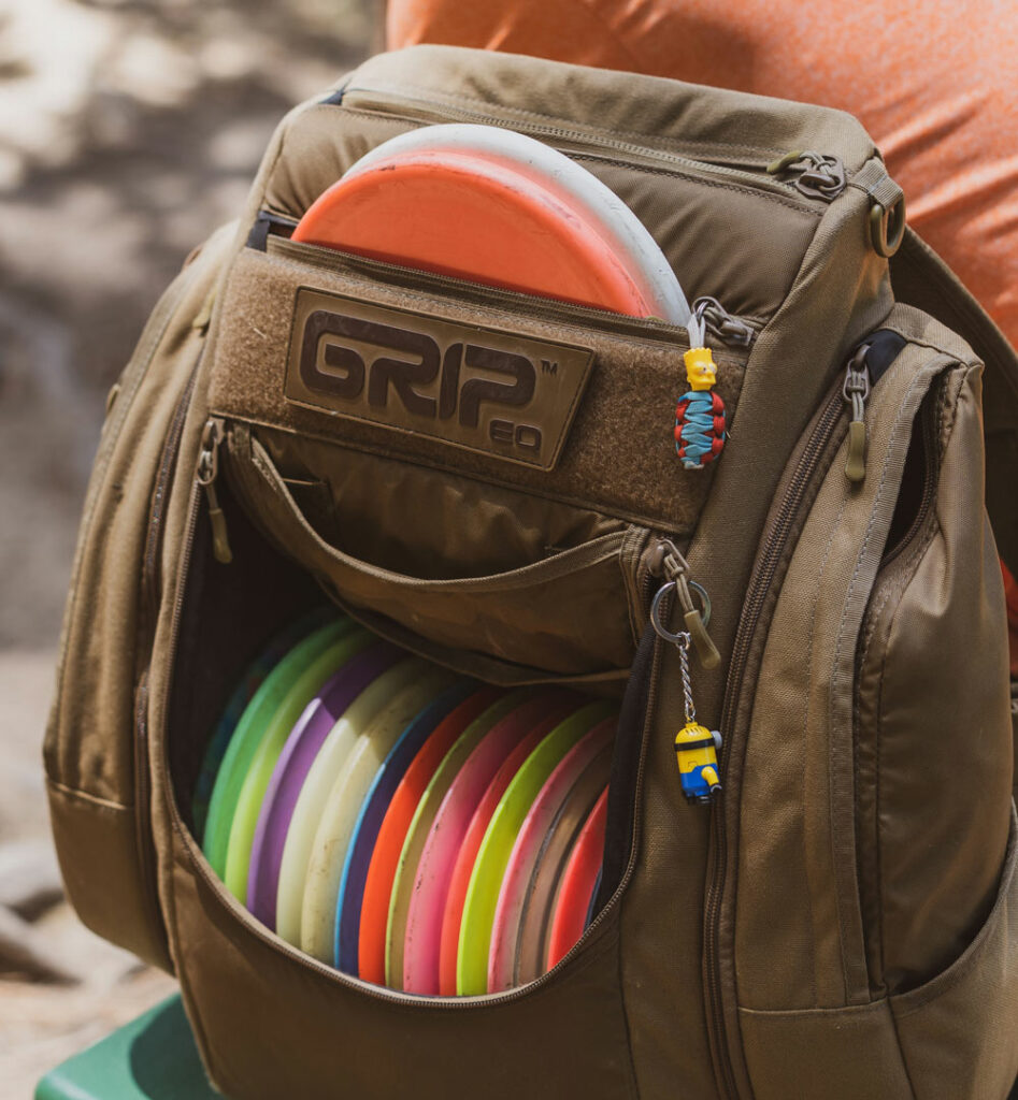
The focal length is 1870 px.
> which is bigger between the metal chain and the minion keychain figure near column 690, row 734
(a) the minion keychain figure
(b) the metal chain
(a)
